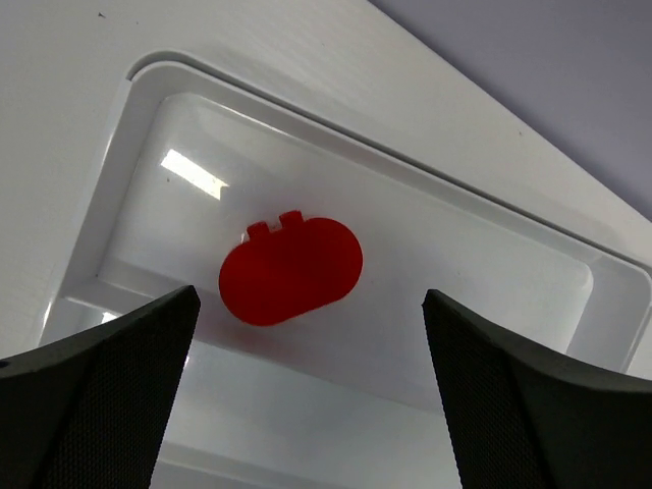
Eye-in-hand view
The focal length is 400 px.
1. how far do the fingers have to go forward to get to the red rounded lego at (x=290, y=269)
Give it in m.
0.019
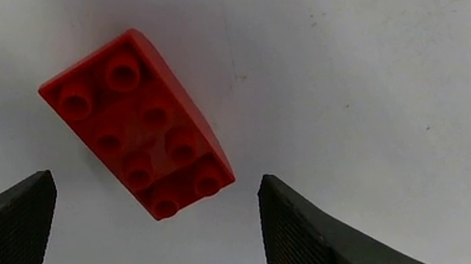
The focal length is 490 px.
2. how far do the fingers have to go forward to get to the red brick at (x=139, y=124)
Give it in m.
0.010
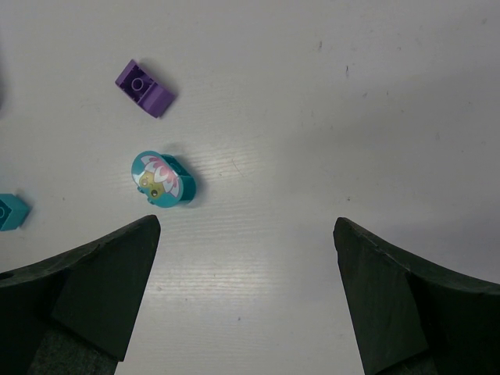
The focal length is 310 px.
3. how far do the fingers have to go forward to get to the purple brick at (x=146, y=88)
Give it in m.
0.195
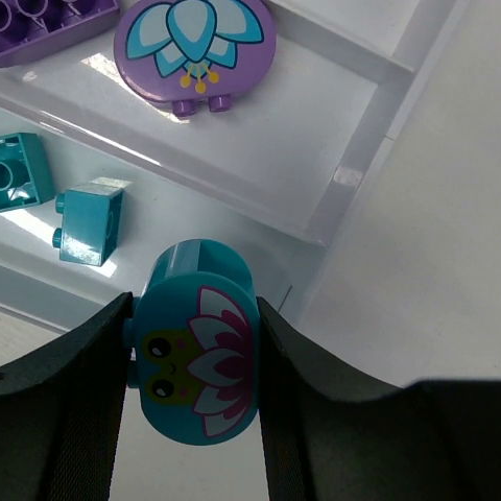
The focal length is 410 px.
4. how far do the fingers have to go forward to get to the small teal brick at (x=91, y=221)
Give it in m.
0.039
